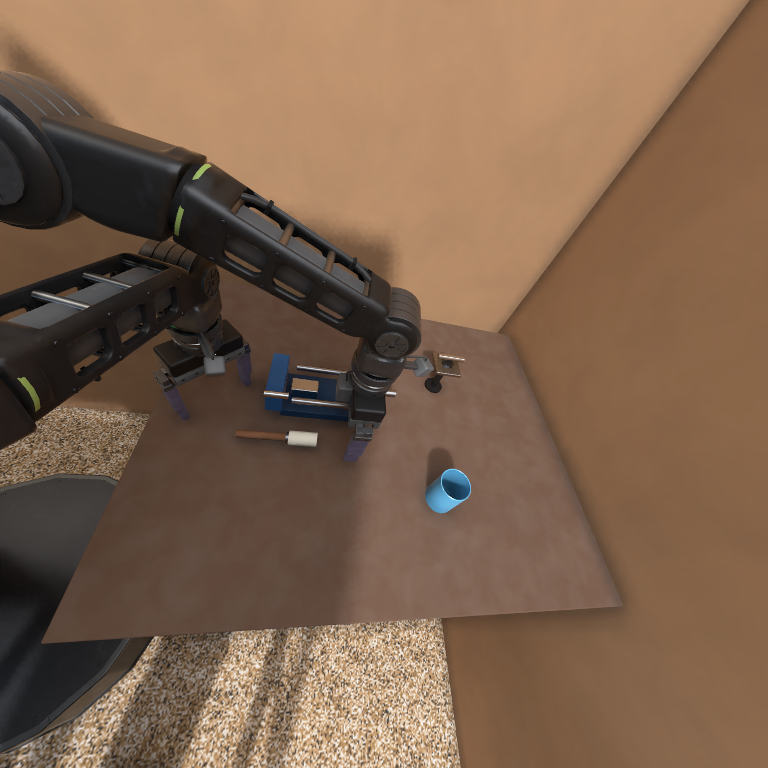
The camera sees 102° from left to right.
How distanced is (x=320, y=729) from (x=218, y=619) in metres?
0.873

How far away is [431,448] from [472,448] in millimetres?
98

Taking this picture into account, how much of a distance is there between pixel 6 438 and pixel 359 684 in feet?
4.047

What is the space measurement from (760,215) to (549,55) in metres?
0.418

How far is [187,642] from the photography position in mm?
939

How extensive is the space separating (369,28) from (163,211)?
517mm

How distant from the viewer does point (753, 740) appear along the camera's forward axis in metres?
0.389

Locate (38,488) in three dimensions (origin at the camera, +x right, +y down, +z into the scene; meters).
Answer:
(-0.969, 0.293, 0.865)

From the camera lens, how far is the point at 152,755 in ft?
2.623

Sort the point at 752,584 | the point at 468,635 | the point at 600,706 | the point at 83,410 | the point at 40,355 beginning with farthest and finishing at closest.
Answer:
1. the point at 83,410
2. the point at 468,635
3. the point at 600,706
4. the point at 752,584
5. the point at 40,355

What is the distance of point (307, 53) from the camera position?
0.510m

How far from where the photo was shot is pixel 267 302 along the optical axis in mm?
773

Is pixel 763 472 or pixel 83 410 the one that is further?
pixel 83 410

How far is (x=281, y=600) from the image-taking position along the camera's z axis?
0.428 metres

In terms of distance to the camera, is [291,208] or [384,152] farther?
[291,208]

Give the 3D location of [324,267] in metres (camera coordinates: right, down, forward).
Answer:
(-0.059, -0.116, 0.307)

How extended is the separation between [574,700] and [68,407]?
185.0 cm

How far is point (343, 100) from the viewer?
1.831ft

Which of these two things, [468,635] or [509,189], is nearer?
[509,189]

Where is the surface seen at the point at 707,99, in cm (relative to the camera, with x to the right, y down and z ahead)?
(55.3, -48.6, 52.8)

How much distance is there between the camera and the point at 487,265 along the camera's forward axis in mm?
837

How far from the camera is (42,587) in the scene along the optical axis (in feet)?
2.470

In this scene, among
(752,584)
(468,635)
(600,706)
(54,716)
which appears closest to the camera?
(752,584)
